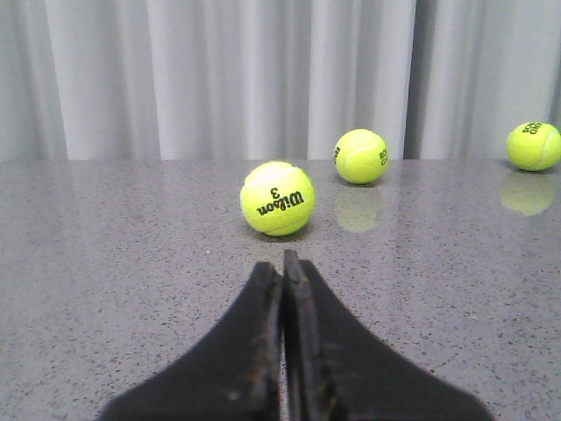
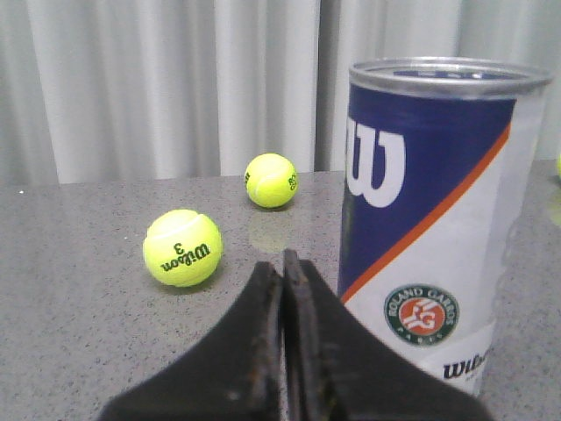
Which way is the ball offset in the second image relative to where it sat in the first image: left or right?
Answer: left
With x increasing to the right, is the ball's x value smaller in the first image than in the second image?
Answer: no
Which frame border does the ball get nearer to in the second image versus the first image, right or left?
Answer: left
